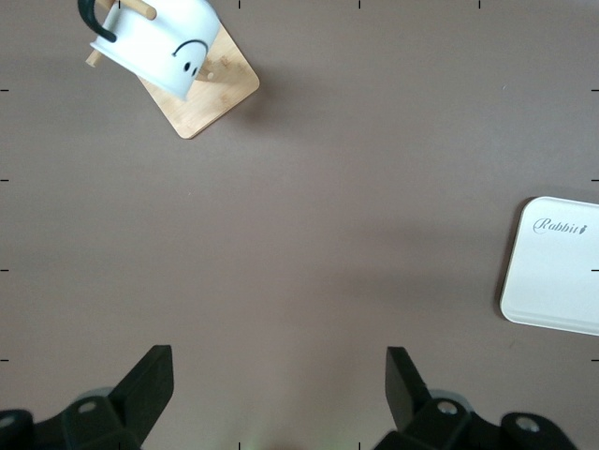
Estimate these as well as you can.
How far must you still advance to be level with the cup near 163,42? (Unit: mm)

171mm

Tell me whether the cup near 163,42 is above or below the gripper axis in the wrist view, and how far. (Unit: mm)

212mm up

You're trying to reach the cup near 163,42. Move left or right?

Left

